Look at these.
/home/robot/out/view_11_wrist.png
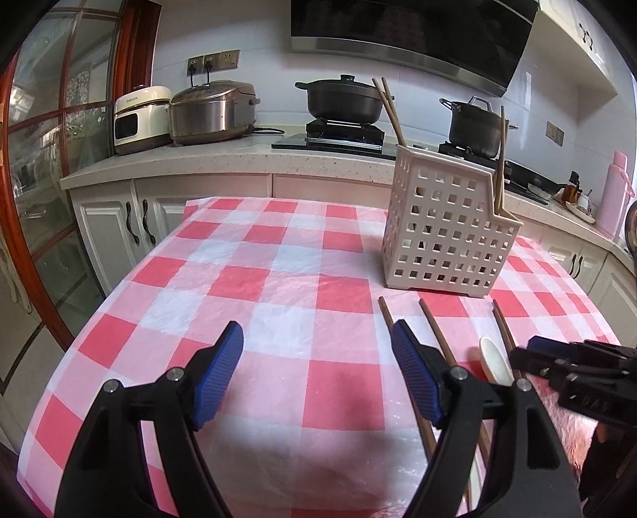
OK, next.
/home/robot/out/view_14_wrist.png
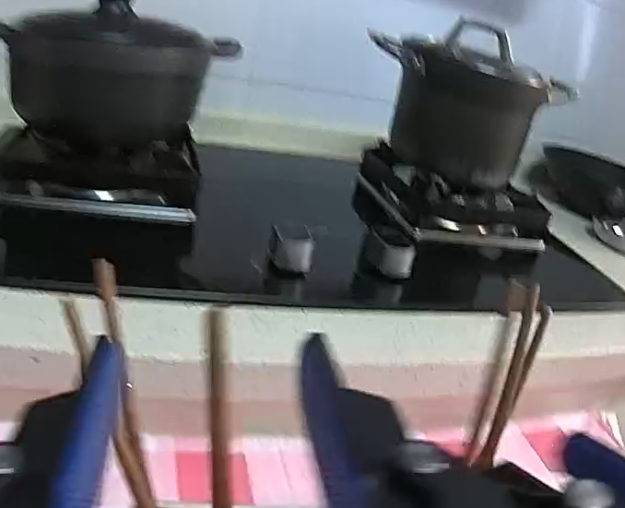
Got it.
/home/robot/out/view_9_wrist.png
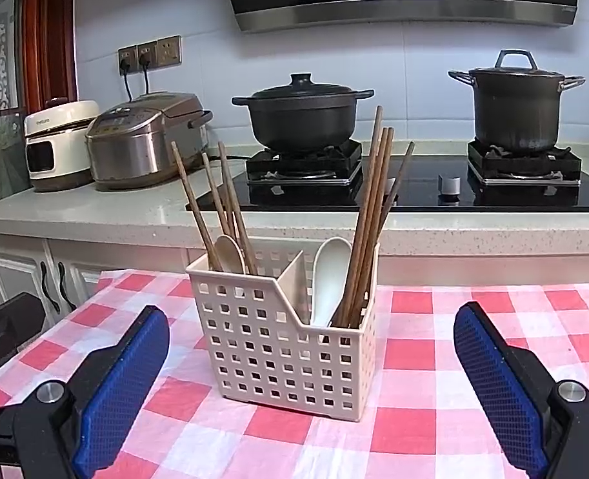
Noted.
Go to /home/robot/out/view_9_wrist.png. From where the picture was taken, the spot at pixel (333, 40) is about 0.990 m away.
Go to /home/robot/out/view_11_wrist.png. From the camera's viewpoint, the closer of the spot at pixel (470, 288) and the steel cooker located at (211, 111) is the spot at pixel (470, 288).
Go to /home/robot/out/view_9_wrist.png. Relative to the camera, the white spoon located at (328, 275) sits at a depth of 0.352 m.
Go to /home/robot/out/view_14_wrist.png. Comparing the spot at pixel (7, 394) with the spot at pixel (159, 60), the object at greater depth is the spot at pixel (159, 60).
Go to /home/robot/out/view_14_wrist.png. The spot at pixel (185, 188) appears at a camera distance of 0.573 m.
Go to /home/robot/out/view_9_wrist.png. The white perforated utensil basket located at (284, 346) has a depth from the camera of 0.321 m.
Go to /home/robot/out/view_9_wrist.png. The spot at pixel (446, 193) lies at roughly 0.596 m from the camera.
